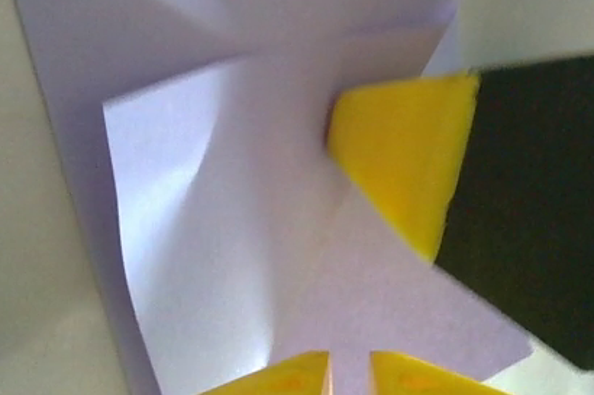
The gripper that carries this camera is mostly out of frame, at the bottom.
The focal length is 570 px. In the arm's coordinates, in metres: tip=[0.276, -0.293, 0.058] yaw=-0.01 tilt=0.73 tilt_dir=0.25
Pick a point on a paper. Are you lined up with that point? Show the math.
Paper: pixel (238, 184)
Going straight down, the gripper lands at: (227, 292)
Gap right in the picture ≈ 0.005 m
Gap up in the picture ≈ 0.024 m
Picture right, in the arm's axes = (cos(yaw), sin(yaw)) = (cos(-0.01), sin(-0.01)) = (1.000, -0.010)
Picture up, in the arm's axes = (-sin(yaw), cos(yaw)) = (0.010, 1.000)
Move = gap right · picture right + gap up · picture up = 0.005 · (1.000, -0.010) + 0.024 · (0.010, 1.000) = (0.005, 0.024) m
New position = tip + move = (0.276, -0.293) + (0.005, 0.024) = (0.281, -0.269) m
Distance to move = √(0.005² + 0.024²) = 0.025 m
Lined up (within 0.02 m)? 0.025 ≥ 0.02, so no
